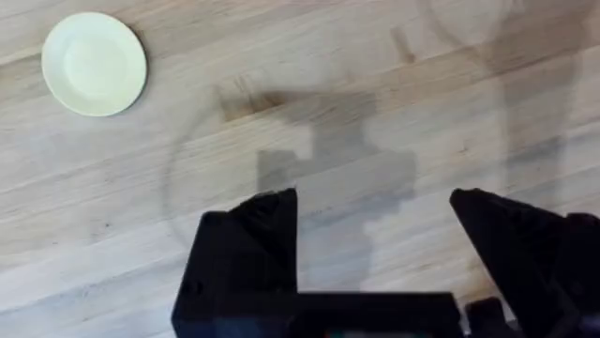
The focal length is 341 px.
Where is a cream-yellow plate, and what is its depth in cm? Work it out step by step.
Position in the image: (95, 64)
Edge pixels: (41, 65), (147, 65)
Apparent size = 147 - 41 = 106 px
Actual size: about 12.0 cm
Distance = focal length * actual size / apparent size = 341 * 12.0 / 106 = 38.6 cm
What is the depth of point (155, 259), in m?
0.423
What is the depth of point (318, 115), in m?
0.409
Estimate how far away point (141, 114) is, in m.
0.402
